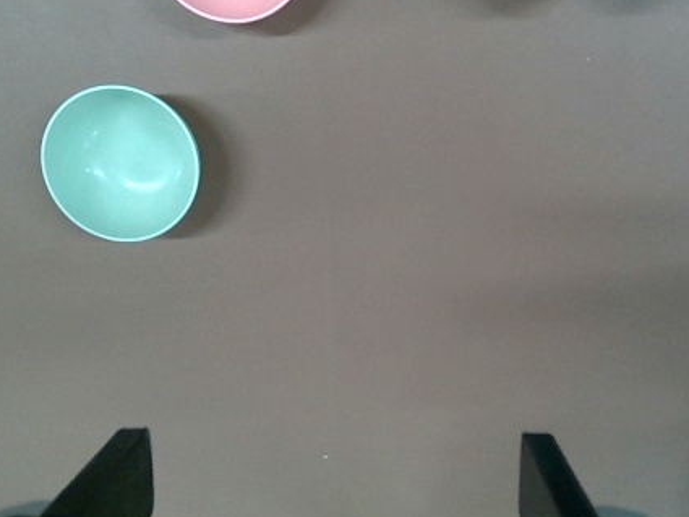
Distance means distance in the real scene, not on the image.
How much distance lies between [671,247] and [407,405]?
30.5 cm

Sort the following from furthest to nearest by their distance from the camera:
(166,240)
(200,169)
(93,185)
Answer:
(166,240), (93,185), (200,169)

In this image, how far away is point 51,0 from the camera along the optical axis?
1.819ft

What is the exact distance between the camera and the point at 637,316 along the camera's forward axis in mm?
608

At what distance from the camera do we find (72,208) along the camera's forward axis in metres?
0.56

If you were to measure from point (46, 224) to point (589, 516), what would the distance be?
23.86 inches

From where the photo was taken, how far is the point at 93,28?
0.56 m

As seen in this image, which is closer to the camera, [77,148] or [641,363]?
[77,148]

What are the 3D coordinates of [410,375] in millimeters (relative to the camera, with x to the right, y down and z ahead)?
(68, 117, 641)

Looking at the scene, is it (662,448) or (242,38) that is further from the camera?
(662,448)

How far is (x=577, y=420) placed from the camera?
2.117 ft

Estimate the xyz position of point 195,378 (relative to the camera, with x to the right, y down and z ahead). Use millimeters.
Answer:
(-150, 121, 656)

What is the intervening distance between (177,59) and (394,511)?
0.51m

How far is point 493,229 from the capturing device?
23.24 inches

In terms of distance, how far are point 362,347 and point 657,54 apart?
1.281 ft

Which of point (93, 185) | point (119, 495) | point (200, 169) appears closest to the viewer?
point (119, 495)

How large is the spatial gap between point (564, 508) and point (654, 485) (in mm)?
651

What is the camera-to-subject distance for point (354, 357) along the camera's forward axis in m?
0.64

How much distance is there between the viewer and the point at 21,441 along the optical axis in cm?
69.0

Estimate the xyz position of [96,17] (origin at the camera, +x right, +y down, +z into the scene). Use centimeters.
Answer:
(-22.0, -21.5, 55.6)

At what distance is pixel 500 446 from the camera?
66.0cm

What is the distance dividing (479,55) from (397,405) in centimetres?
35.5

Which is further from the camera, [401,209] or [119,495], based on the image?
[401,209]
